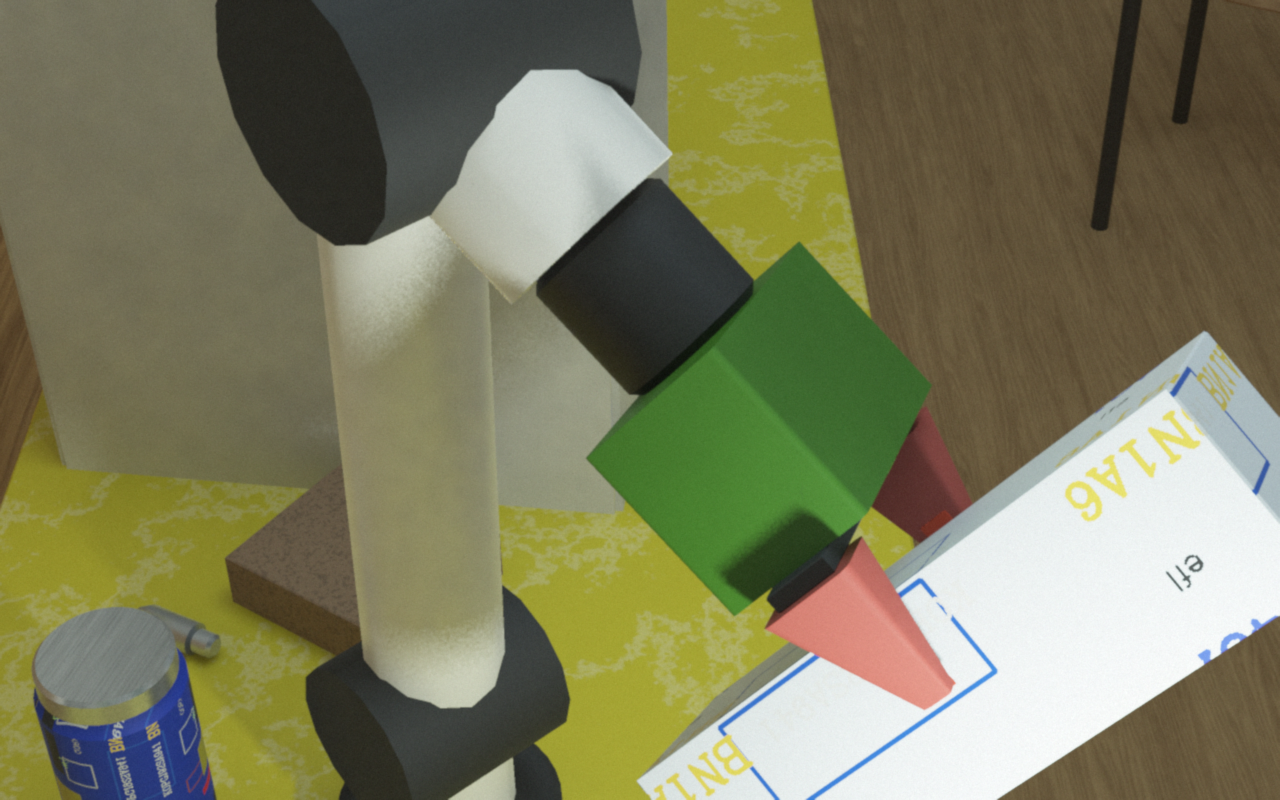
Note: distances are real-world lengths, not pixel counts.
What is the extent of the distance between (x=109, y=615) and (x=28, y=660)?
0.685ft

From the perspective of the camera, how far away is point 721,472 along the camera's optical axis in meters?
0.549

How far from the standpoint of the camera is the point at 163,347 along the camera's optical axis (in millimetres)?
1170

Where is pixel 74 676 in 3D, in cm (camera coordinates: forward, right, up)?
(89.9, -25.5, -12.5)

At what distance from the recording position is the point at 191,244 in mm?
1120

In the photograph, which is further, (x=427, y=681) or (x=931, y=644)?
(x=427, y=681)

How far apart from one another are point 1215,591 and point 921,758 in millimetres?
102

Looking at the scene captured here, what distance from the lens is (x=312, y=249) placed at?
111.0 cm

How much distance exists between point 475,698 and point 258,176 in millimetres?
343

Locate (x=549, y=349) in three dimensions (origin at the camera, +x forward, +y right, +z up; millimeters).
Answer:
(1129, -51, 29)

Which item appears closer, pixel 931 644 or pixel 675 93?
pixel 931 644

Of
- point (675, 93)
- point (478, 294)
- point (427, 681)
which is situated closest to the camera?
point (478, 294)

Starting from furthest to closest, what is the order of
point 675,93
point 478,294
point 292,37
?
1. point 675,93
2. point 478,294
3. point 292,37

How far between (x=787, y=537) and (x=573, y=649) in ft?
1.885

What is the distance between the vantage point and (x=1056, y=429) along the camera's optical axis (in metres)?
2.749

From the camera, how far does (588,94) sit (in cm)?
56.8

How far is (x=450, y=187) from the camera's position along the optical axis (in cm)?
56.2

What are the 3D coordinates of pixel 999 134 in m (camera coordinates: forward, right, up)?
(3.374, 0.609, 0.450)

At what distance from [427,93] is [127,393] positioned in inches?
27.87

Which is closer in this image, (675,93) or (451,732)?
(451,732)

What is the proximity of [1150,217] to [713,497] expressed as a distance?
2.747 metres

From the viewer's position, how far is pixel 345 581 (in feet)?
3.625

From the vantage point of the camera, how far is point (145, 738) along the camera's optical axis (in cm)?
90.4
